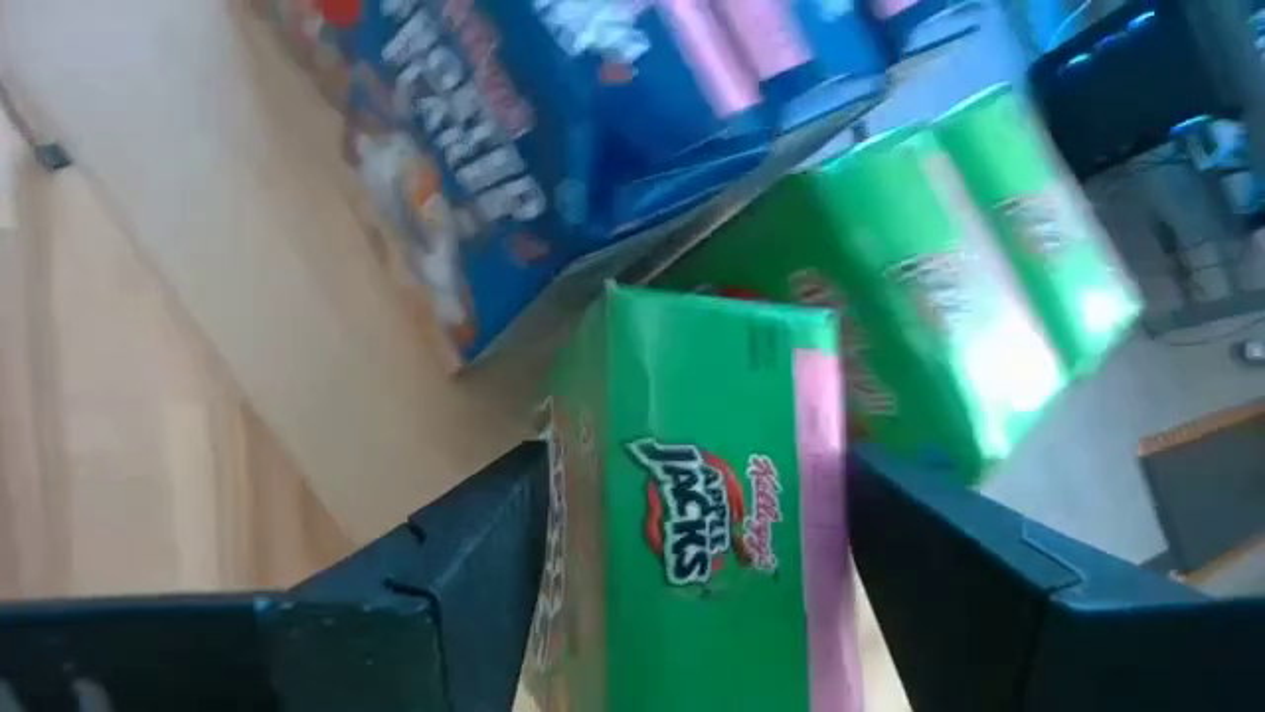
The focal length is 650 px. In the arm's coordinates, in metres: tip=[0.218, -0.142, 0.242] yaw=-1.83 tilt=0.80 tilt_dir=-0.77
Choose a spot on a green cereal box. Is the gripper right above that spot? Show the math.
Green cereal box: pixel (862, 238)
Where the gripper would land: (704, 465)
Error right in the image ≈ 0.030 m
Error up in the image ≈ 0.044 m
Image right, in the arm's axes = (cos(yaw), sin(yaw)) = (cos(-1.83), sin(-1.83)) = (-0.256, -0.967)
Image up, in the arm's axes = (-sin(yaw), cos(yaw)) = (0.967, -0.256)
Move = error right * image right + error up * image up = 0.030 * (-0.256, -0.967) + 0.044 * (0.967, -0.256) = (0.035, -0.040) m
Target = tip + move = (0.218, -0.142) + (0.035, -0.040) = (0.253, -0.182) m
Distance to move = sqrt(0.035^2 + (-0.040)^2) = 0.053 m
Lined up (within 0.02 m)? 0.053 >= 0.02, so no
